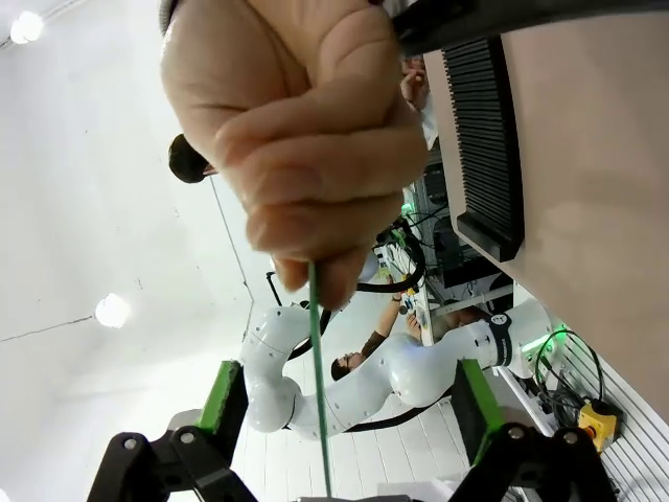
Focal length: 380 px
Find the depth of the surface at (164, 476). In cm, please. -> About 8.7 cm.
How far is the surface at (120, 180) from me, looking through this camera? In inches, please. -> About 171.2 in.
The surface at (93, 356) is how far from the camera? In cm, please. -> About 465.9 cm.
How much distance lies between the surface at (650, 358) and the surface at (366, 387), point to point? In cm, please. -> About 58.6 cm.
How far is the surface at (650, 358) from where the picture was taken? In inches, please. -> About 11.8 in.
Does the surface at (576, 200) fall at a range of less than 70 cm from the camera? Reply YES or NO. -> YES.
